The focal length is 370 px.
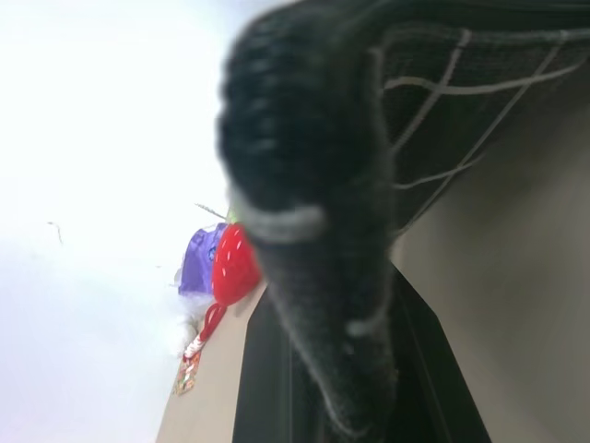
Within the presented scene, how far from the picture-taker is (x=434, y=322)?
6.9cm

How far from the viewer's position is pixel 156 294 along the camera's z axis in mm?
595

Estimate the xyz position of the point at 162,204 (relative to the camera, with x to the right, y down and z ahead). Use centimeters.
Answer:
(-23.5, -3.4, 65.1)

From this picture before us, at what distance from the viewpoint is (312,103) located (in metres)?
0.05

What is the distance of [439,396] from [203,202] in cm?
66.4

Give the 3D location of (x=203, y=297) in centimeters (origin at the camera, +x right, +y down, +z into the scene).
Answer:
(-12.5, 10.2, 50.1)

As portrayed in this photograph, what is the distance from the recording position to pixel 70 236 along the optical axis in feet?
1.86

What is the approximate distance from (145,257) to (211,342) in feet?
0.72

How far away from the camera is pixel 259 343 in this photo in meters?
0.07

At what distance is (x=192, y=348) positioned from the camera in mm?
496

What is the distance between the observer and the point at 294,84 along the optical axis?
4.6 centimetres

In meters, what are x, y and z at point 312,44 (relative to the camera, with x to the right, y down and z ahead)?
(0.003, -0.025, 0.050)

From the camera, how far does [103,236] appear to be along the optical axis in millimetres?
589

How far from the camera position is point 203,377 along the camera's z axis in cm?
45.0

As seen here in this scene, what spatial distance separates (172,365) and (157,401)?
2.13 inches
